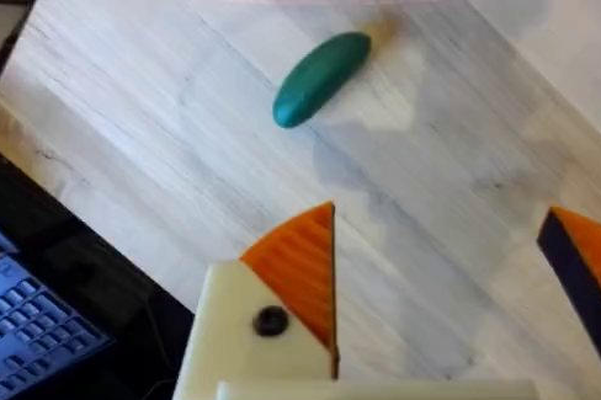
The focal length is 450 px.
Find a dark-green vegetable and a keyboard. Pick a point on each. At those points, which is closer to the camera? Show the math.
Dark-green vegetable: pixel (322, 78), depth ≈ 33.6 cm
Keyboard: pixel (0, 332), depth ≈ 47.3 cm
Comparison: 33.6 < 47.3
Closer to the camera: dark-green vegetable
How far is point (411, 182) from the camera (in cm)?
36.7
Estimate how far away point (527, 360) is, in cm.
38.3
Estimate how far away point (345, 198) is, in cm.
37.9
